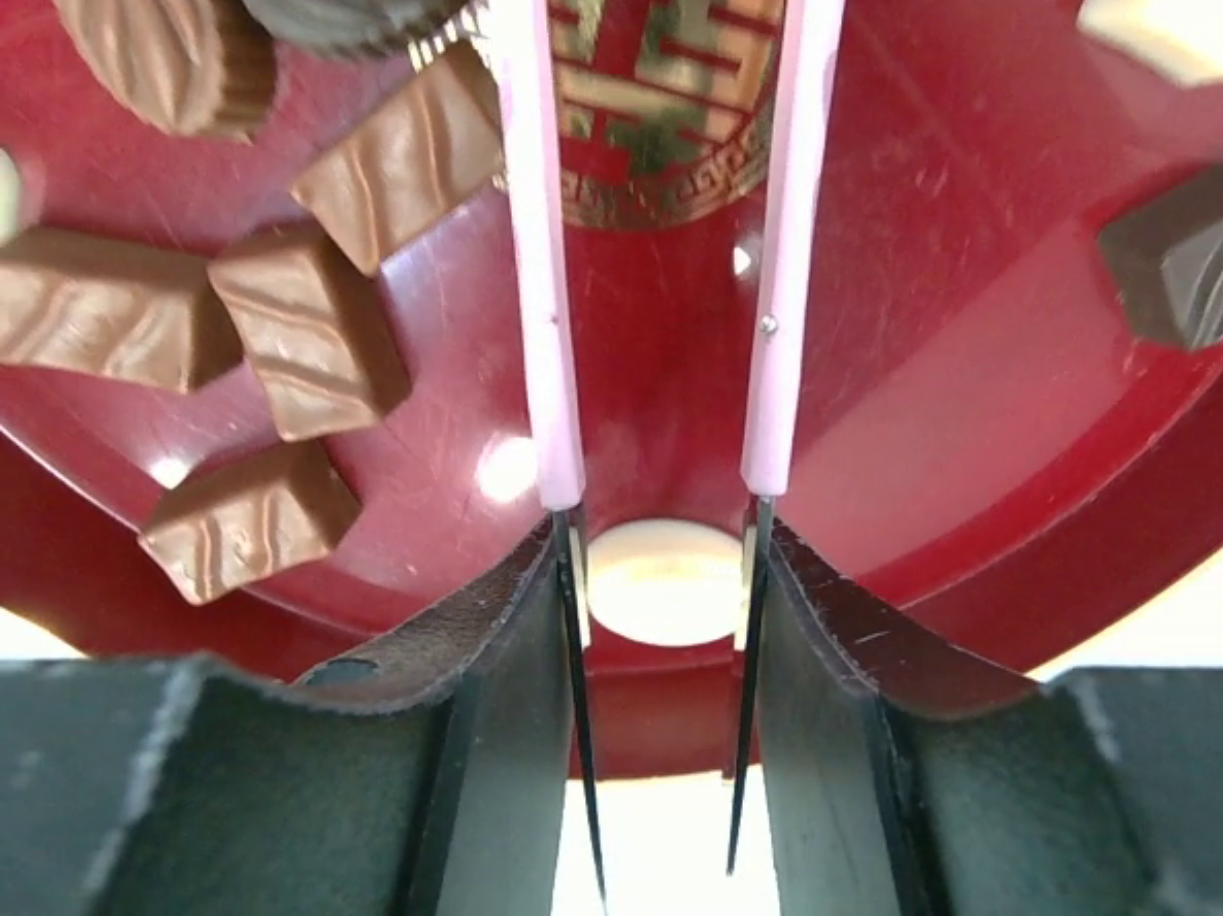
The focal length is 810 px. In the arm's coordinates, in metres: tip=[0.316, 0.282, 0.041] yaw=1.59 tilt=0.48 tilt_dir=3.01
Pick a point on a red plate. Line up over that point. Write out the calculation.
Red plate: at (1015, 471)
Spot straight below the gripper: (656, 466)
Error right in the picture ≈ 0.079 m
Error up in the picture ≈ -0.006 m
Picture right, in the arm's axes = (cos(yaw), sin(yaw)) = (cos(1.59), sin(1.59)) = (-0.019, 1.000)
Picture up, in the arm's axes = (-sin(yaw), cos(yaw)) = (-1.000, -0.019)
Move = error right × picture right + error up × picture up = 0.079 × (-0.019, 1.000) + (-0.006) × (-1.000, -0.019) = (0.004, 0.079) m
Goal = tip + move = (0.316, 0.282) + (0.004, 0.079) = (0.320, 0.361) m
Distance to move = √(0.004² + 0.079²) = 0.079 m
Lined up already (within 0.02 m)? 0.079 ≥ 0.02, so no
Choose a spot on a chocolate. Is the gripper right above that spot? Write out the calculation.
Chocolate: at (93, 306)
Spot straight below the gripper: (656, 466)
Error right in the picture ≈ -0.090 m
Error up in the picture ≈ 0.043 m
Picture right, in the arm's axes = (cos(yaw), sin(yaw)) = (cos(1.59), sin(1.59)) = (-0.019, 1.000)
Picture up, in the arm's axes = (-sin(yaw), cos(yaw)) = (-1.000, -0.019)
Move = error right × picture right + error up × picture up = -0.090 × (-0.019, 1.000) + 0.043 × (-1.000, -0.019) = (-0.041, -0.091) m
Goal = tip + move = (0.316, 0.282) + (-0.041, -0.091) = (0.275, 0.191) m
Distance to move = √((-0.041)² + (-0.091)²) = 0.100 m
Lined up (within 0.02 m)? 0.100 ≥ 0.02, so no
